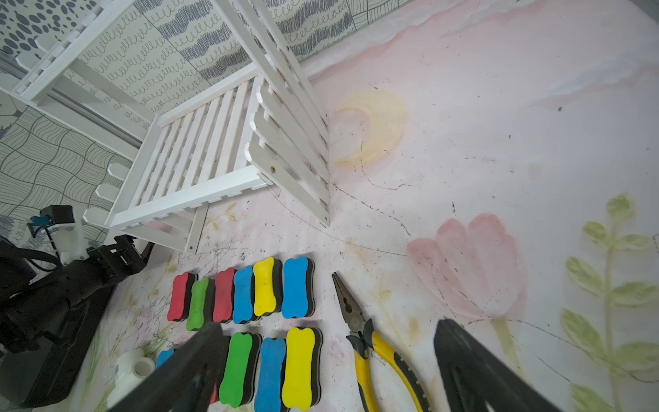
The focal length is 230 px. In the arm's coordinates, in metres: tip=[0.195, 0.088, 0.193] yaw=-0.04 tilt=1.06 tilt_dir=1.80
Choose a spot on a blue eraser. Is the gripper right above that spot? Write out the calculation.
Blue eraser: at (298, 306)
Going straight down, the gripper lands at: (404, 343)
Gap right in the picture ~ -0.120 m
Gap up in the picture ~ 0.036 m
Picture right, in the arm's axes = (cos(yaw), sin(yaw)) = (cos(-0.04), sin(-0.04)) = (0.999, -0.040)
Picture up, in the arm's axes = (-sin(yaw), cos(yaw)) = (0.040, 0.999)
Move = gap right * picture right + gap up * picture up = -0.120 * (0.999, -0.040) + 0.036 * (0.040, 0.999) = (-0.118, 0.041) m
New position = tip + move = (0.195, 0.088) + (-0.118, 0.041) = (0.077, 0.129) m
Distance to move = sqrt((-0.118)**2 + 0.041**2) = 0.125 m
Lined up (within 0.02 m)? 0.125 >= 0.02, so no
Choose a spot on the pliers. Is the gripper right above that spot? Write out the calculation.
Pliers: at (365, 338)
Going straight down, the gripper lands at: (404, 343)
Gap right in the picture ~ -0.038 m
Gap up in the picture ~ 0.004 m
Picture right, in the arm's axes = (cos(yaw), sin(yaw)) = (cos(-0.04), sin(-0.04)) = (0.999, -0.040)
Picture up, in the arm's axes = (-sin(yaw), cos(yaw)) = (0.040, 0.999)
Move = gap right * picture right + gap up * picture up = -0.038 * (0.999, -0.040) + 0.004 * (0.040, 0.999) = (-0.038, 0.006) m
New position = tip + move = (0.195, 0.088) + (-0.038, 0.006) = (0.157, 0.094) m
Distance to move = sqrt((-0.038)**2 + 0.006**2) = 0.038 m
Lined up (within 0.02 m)? 0.038 >= 0.02, so no
